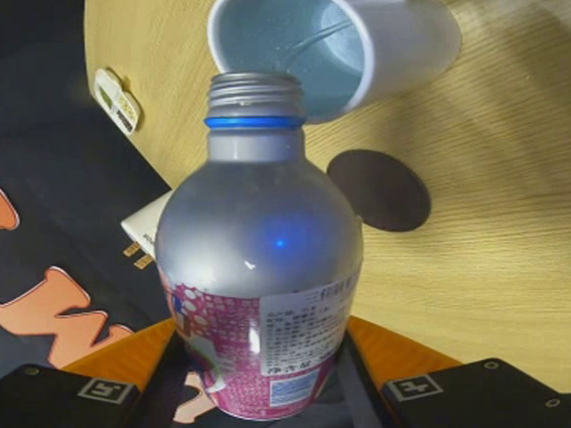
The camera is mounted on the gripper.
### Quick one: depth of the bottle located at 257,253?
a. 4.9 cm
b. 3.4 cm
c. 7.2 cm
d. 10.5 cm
c

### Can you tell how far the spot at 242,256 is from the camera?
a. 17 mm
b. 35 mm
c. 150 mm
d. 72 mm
d

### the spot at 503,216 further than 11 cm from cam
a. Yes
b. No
a

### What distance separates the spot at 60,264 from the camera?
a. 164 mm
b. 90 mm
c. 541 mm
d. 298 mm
c

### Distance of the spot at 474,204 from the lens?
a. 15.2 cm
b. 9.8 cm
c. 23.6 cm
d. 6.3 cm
c

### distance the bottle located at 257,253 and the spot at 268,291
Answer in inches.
0.5 in

